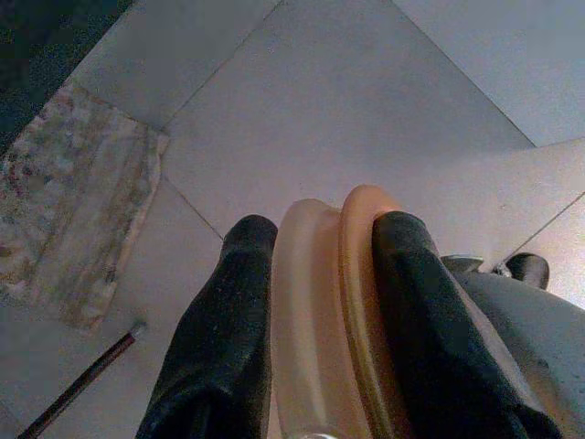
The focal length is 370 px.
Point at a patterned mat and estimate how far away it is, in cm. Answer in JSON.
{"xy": [63, 209], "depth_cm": 69.9}
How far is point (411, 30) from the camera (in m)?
0.611
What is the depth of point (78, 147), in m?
0.682
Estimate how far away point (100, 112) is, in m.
0.672
